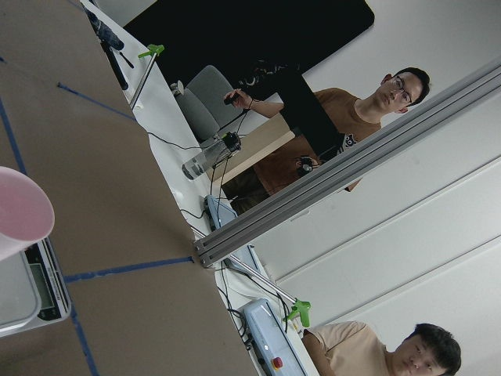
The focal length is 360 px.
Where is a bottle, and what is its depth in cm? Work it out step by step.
Position in the image: (211, 156)
Edges: (185, 174), (239, 137)
Span in pixels = sqrt((239 - 185)**2 + (174 - 137)**2) = 65 px
Real span ~ 24.0 cm
Depth = focal length * real span / span in pixels = 360 * 24.0 / 65 = 132.9 cm
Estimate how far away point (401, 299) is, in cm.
244.2
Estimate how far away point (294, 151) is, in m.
1.851
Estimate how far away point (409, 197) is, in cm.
249.2
